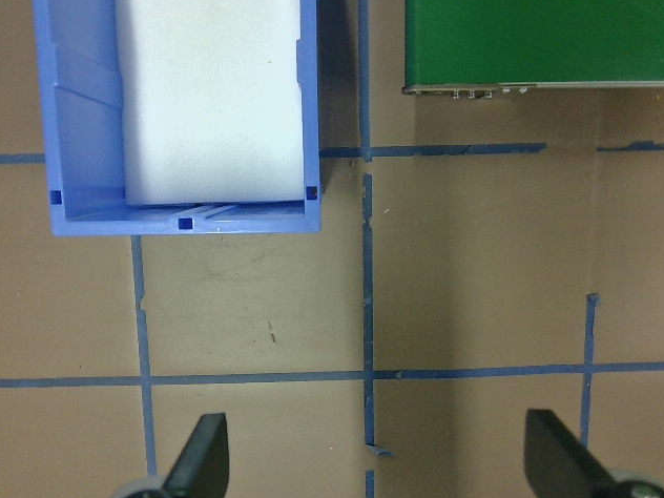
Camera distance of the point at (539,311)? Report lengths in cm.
About 52.0 centimetres

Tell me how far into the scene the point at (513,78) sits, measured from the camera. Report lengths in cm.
About 41.6 centimetres

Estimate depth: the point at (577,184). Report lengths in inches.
About 19.7 inches

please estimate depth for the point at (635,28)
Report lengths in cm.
About 41.1 centimetres

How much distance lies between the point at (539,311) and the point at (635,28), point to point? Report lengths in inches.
About 11.0 inches

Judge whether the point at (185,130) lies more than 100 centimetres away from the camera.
Nope

